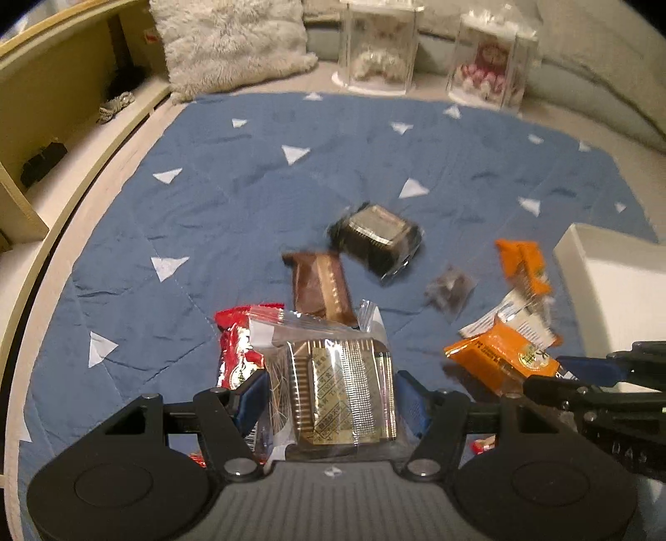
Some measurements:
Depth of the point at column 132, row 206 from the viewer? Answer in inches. The camera is separated from the point at column 132, row 206 by 12.6 in.
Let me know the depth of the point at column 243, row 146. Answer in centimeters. From where the picture was taken, the point at column 243, row 146 is about 39.0 cm away.
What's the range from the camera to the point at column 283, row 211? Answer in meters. The distance from the camera to the point at column 283, row 211 is 0.333 m.
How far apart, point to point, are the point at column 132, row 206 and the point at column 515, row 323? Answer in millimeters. The vector from the point at column 132, row 206 to the point at column 515, row 323 has a length of 448 mm.
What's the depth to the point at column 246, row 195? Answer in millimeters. Looking through the camera, the point at column 246, row 195 is about 341 mm away.
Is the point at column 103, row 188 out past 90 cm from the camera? no
